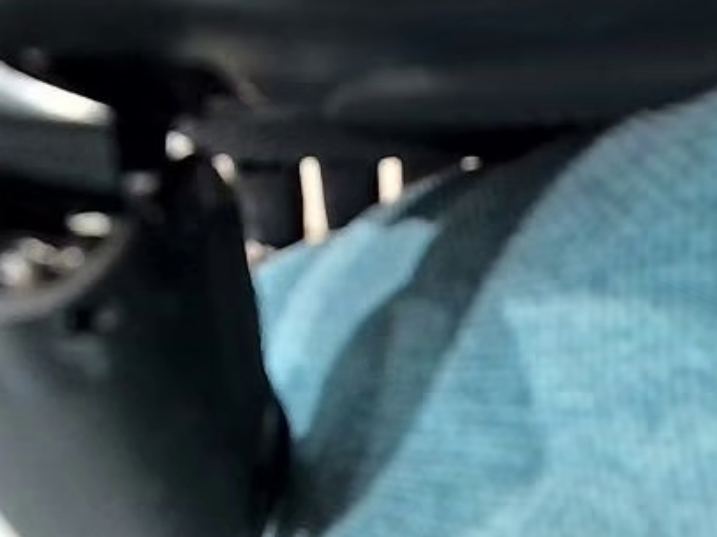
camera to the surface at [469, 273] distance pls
79 millimetres
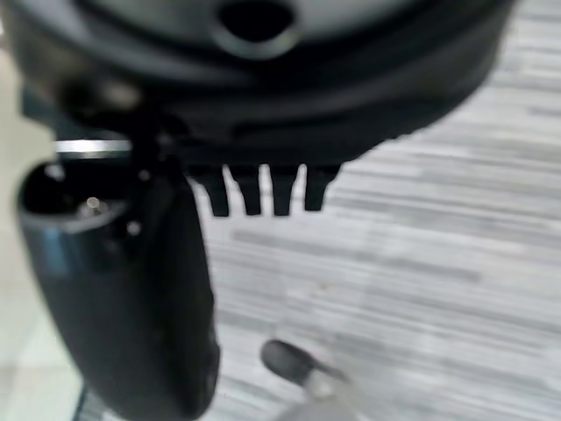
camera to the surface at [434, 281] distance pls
582 millimetres
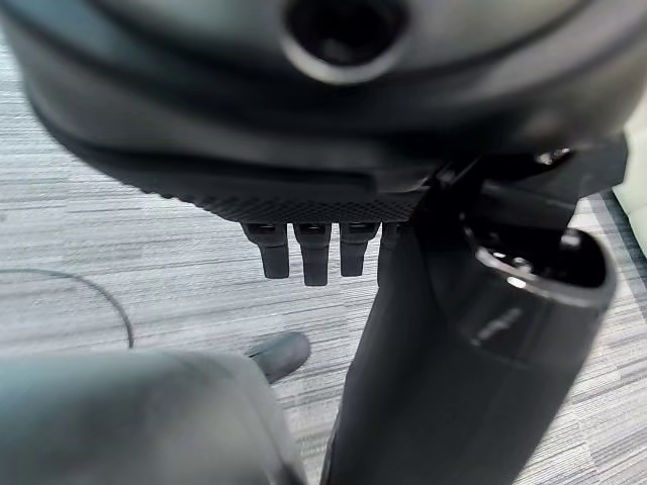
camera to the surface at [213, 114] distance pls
50 millimetres
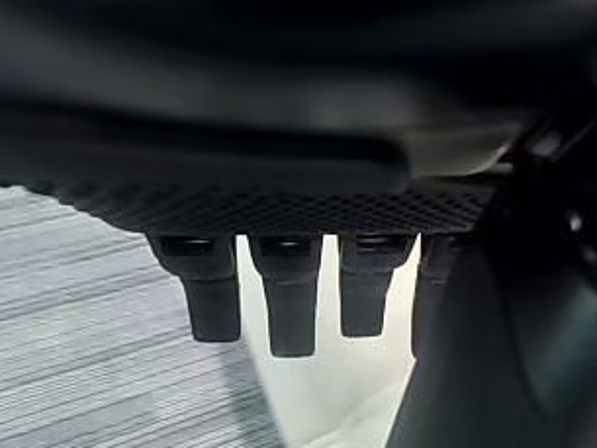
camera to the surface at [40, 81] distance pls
58 millimetres
